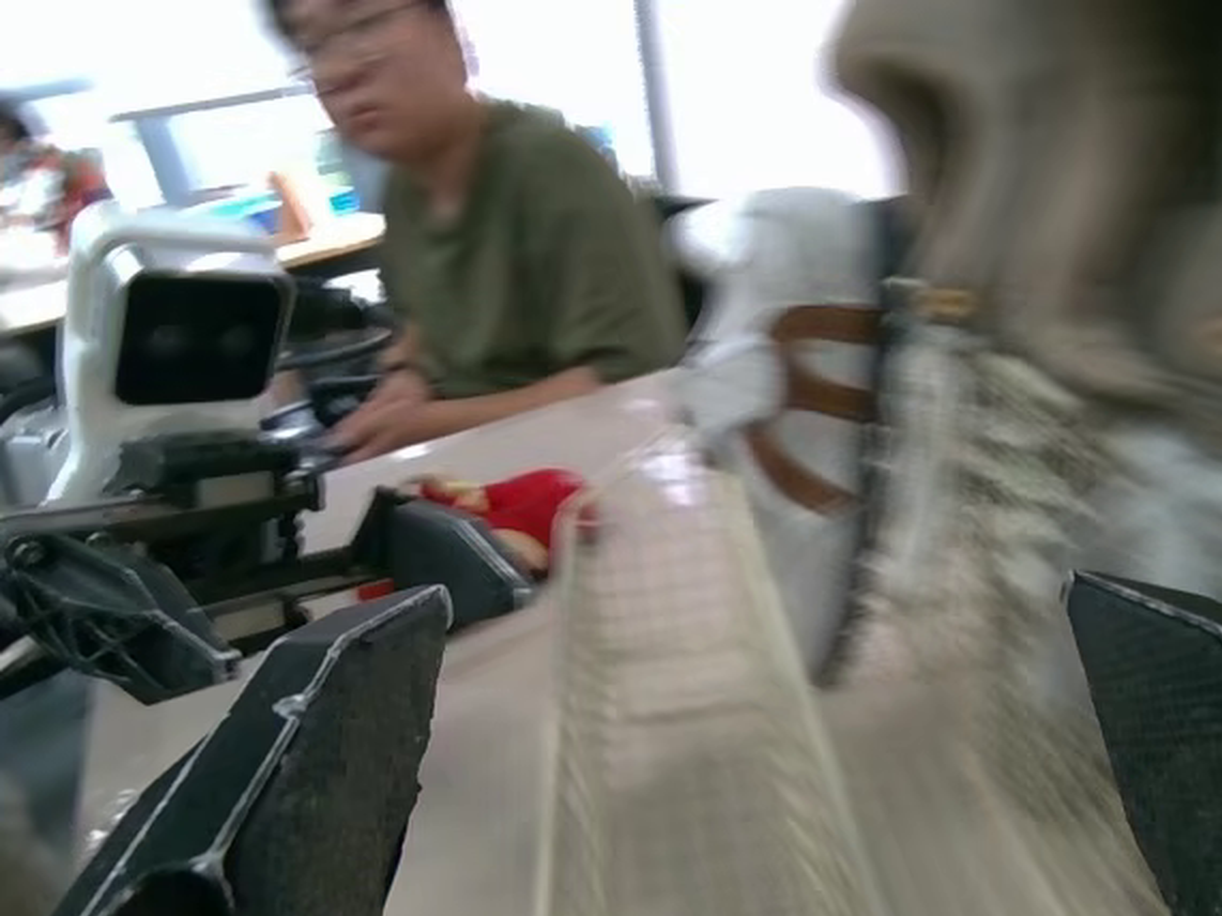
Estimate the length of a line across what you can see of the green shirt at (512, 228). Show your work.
Real span: about 26.2 cm
Edge pixels: (483, 138), (558, 370)
Apparent span = sqrt((558 - 483)^2 + (370 - 138)^2) = 244 px
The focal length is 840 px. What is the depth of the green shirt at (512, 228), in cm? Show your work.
Depth = focal length * real span / apparent span = 840 * 26.2 / 244 = 90.2 cm
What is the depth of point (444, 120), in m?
0.882
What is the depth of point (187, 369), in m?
0.224
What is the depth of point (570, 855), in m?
0.312
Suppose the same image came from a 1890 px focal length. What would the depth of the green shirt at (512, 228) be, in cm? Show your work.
Depth = focal length * real span / apparent span = 1890 * 26.2 / 244 = 202.9 cm
